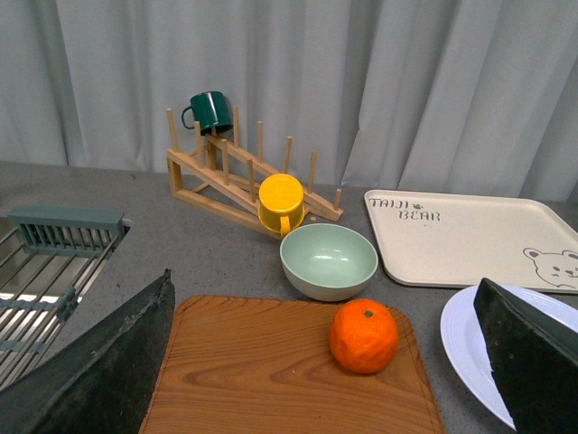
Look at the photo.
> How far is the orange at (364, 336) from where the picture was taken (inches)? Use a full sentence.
The orange at (364, 336) is at a depth of 14.4 inches.
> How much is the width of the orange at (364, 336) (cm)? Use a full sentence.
For the orange at (364, 336), the width is 7.1 centimetres.
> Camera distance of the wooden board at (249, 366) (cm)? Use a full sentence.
The distance between the lens and the wooden board at (249, 366) is 40.2 centimetres.
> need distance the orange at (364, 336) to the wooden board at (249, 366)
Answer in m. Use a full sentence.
In the real scene, the orange at (364, 336) and the wooden board at (249, 366) are separated by 0.133 metres, point to point.
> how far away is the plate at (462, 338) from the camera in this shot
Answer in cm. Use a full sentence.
The plate at (462, 338) sits 43.1 centimetres from the camera.
